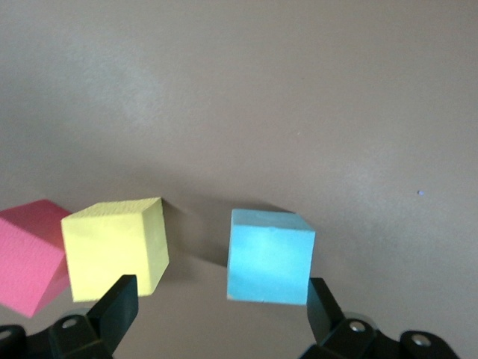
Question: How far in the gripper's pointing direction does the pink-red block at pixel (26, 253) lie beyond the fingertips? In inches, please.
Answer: ~1.8 inches

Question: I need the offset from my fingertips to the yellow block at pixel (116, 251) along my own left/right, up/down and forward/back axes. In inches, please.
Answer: left 3.2 inches, up 0.3 inches and forward 1.9 inches

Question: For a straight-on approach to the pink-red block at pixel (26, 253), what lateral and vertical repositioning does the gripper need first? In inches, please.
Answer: left 5.8 inches and up 0.2 inches

